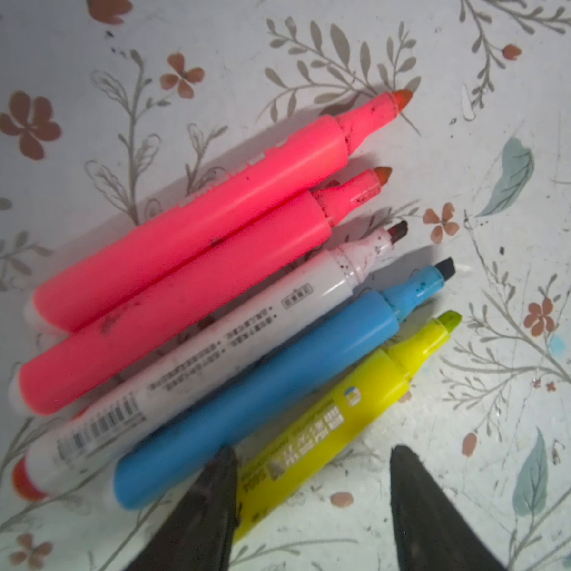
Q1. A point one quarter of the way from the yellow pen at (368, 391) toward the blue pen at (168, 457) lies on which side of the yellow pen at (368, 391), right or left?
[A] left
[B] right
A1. [A]

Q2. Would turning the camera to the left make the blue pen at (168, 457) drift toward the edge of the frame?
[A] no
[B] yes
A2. [A]

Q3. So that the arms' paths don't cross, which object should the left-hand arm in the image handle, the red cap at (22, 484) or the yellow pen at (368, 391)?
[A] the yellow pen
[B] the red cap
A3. [B]

